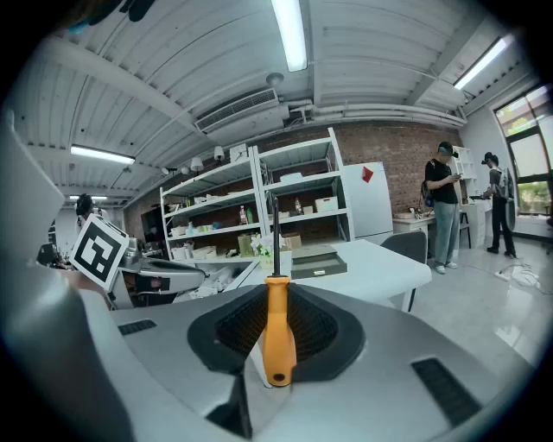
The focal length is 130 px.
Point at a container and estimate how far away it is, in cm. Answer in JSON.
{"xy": [323, 205], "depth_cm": 139.8}
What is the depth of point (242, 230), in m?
2.271
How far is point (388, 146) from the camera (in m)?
1.683
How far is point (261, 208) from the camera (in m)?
1.538
